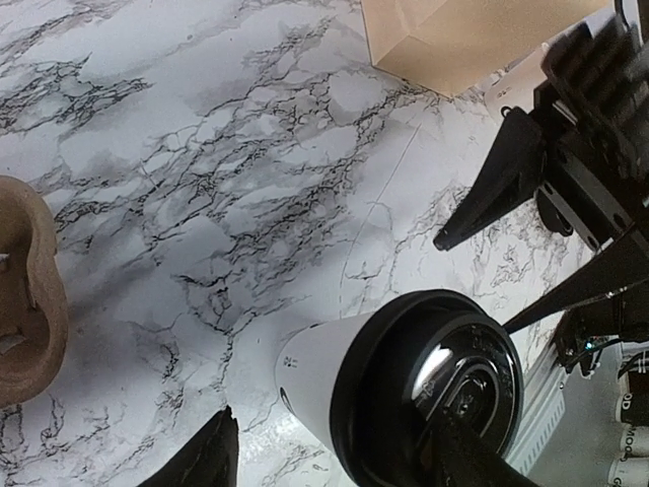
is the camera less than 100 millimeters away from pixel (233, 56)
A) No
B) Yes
A

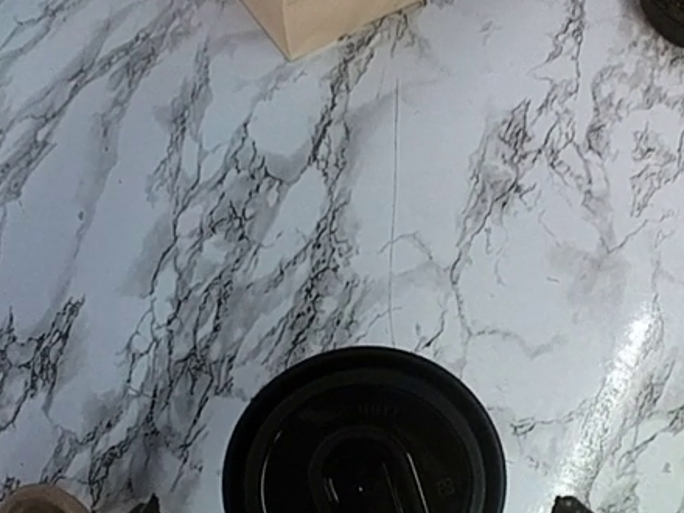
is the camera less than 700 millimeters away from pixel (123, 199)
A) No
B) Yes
B

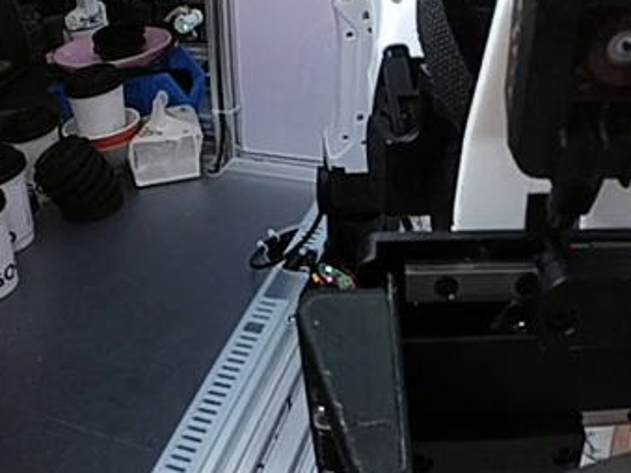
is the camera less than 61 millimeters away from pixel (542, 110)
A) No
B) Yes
A

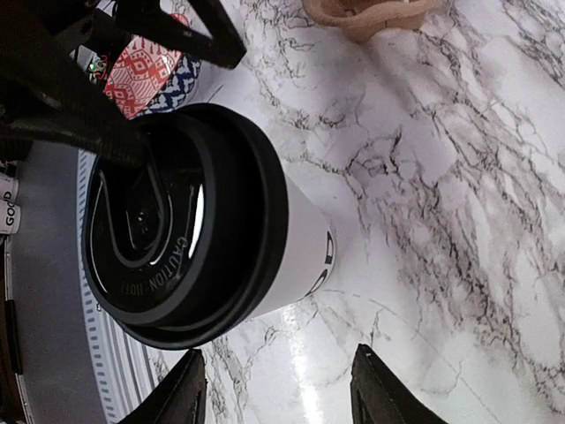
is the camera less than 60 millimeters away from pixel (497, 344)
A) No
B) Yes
A

